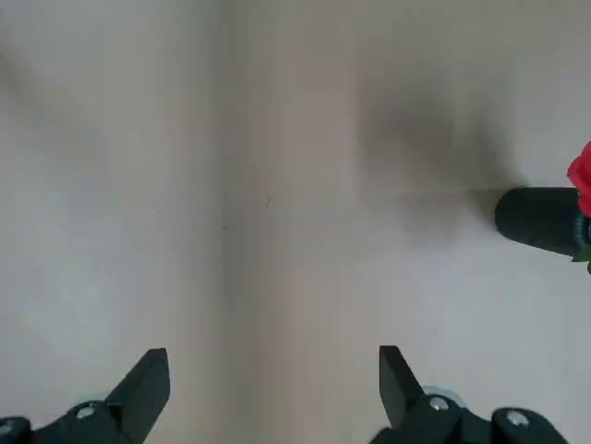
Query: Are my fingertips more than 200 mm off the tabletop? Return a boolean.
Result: true
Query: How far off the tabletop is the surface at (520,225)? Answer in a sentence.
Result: Its height is 75 mm.
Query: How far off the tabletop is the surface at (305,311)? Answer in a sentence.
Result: It's 0 mm up.
